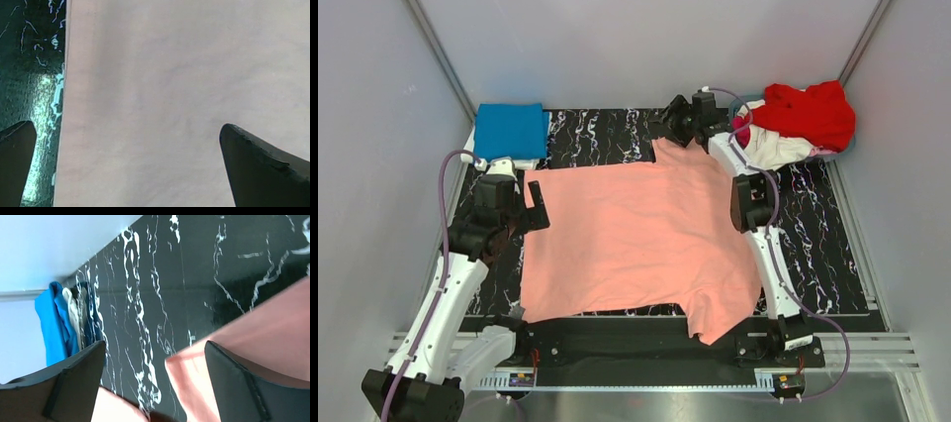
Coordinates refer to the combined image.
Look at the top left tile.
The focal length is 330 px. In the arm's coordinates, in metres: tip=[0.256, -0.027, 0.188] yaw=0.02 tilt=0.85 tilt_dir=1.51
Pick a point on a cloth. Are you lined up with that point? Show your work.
Cloth: pixel (222, 54)
Spot straight below the gripper: (112, 105)
Error right in the picture ≈ 0.112 m
Error up in the picture ≈ 0.054 m
Picture right, in the arm's axes = (cos(yaw), sin(yaw)) = (cos(0.02), sin(0.02)) = (1.000, 0.020)
Picture up, in the arm's axes = (-sin(yaw), cos(yaw)) = (-0.020, 1.000)
Move = error right × picture right + error up × picture up = 0.112 × (1.000, 0.020) + 0.054 × (-0.020, 1.000) = (0.111, 0.056) m
Goal = tip + move = (0.256, -0.027) + (0.111, 0.056) = (0.367, 0.029) m
Distance to move = √(0.111² + 0.056²) = 0.124 m
Lined up (within 0.02 m)? 0.124 ≥ 0.02, so no
